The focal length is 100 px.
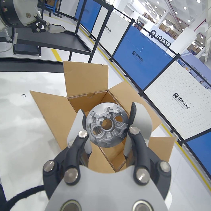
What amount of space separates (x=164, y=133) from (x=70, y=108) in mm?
2093

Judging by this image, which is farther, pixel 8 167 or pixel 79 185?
pixel 8 167

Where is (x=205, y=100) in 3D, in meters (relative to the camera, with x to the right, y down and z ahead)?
(1.833, -0.080, 1.571)

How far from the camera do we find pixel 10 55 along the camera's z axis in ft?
4.63

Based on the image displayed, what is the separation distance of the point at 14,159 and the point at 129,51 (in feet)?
9.04

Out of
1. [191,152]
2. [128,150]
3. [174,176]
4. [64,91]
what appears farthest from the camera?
[191,152]

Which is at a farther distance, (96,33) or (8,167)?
(96,33)

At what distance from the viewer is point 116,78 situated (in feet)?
7.55

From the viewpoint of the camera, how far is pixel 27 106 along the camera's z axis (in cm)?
43.7

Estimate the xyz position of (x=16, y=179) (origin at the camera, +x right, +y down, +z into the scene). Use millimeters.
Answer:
(-272, 225, 285)

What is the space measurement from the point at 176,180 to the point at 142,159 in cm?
195.6

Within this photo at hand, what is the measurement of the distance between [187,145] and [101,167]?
7.925ft

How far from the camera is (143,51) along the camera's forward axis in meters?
2.18

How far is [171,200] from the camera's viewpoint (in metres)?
0.44

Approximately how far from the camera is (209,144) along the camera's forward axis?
1.55m

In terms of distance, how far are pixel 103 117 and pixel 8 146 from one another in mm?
406

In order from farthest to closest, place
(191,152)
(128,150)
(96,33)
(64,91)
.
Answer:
1. (96,33)
2. (191,152)
3. (64,91)
4. (128,150)

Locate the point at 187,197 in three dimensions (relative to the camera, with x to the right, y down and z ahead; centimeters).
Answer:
(117.9, 133.5, 118.9)

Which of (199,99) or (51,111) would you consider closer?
(51,111)

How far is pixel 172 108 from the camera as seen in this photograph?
6.422ft

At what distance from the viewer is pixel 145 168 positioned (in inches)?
2.33

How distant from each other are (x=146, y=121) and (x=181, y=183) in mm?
2016

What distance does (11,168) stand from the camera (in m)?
0.29
